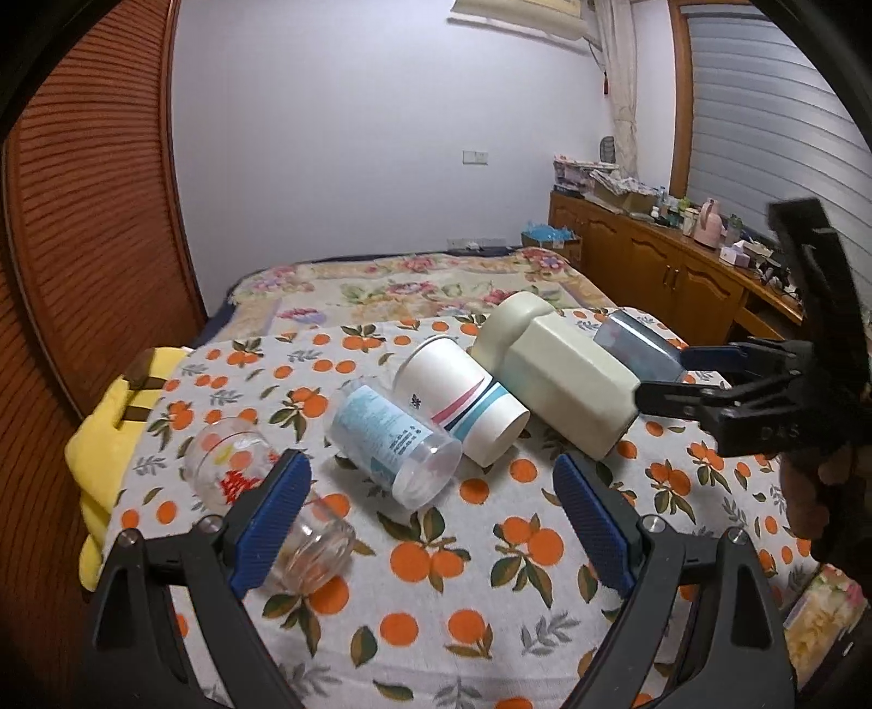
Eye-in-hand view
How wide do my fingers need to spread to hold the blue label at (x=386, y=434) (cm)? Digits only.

3.7

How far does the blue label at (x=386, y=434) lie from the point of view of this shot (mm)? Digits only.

191

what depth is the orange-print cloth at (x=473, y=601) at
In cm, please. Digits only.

15.4

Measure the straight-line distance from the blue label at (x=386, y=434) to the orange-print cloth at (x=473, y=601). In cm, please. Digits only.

11.3

